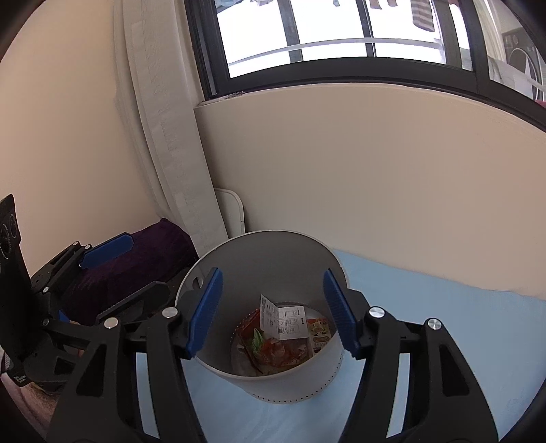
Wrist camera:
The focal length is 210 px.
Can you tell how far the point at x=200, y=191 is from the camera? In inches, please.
26 inches

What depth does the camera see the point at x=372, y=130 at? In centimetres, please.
40 centimetres

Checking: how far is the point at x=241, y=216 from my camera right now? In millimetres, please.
770 millimetres

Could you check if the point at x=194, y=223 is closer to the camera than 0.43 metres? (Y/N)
N

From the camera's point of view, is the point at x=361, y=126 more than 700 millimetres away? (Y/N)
N

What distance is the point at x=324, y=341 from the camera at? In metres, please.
0.39 metres

